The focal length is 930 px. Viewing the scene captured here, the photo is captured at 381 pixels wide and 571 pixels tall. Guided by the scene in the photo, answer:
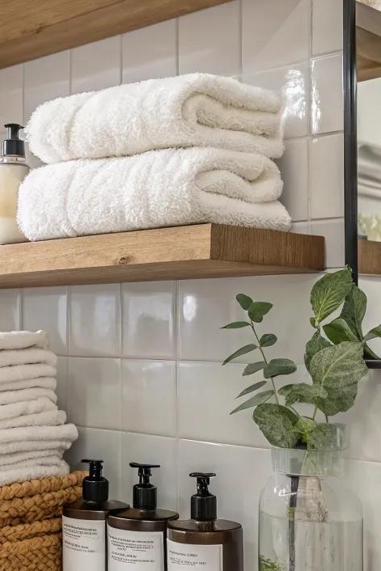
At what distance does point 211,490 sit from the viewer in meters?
1.35

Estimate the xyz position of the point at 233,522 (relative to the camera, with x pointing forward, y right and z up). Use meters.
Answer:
(1.24, 0.06, -0.32)

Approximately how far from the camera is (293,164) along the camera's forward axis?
127 cm

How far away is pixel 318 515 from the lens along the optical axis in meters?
1.11

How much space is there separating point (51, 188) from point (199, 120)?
0.22m

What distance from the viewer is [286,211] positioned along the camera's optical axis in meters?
1.24

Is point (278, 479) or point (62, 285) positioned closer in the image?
point (278, 479)

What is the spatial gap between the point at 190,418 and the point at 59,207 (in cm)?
39

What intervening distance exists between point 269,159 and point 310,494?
43cm

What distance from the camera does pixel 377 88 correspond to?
1.19 m

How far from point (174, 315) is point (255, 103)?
362mm

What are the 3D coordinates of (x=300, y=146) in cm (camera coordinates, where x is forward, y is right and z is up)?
(126, 14, 18)

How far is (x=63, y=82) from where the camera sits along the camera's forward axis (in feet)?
5.19

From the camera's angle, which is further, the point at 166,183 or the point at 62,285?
the point at 62,285

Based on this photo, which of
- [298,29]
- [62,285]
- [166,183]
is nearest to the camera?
[166,183]

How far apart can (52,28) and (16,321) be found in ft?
1.68

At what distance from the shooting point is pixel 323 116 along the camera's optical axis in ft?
4.09

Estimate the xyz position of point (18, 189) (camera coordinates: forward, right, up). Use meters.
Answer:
(1.35, -0.25, 0.14)

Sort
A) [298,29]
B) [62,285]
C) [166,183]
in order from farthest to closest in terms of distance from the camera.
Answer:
[62,285]
[298,29]
[166,183]

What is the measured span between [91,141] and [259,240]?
24 centimetres

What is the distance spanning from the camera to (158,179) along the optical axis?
108 centimetres

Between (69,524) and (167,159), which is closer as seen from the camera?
(167,159)

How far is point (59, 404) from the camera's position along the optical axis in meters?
1.55
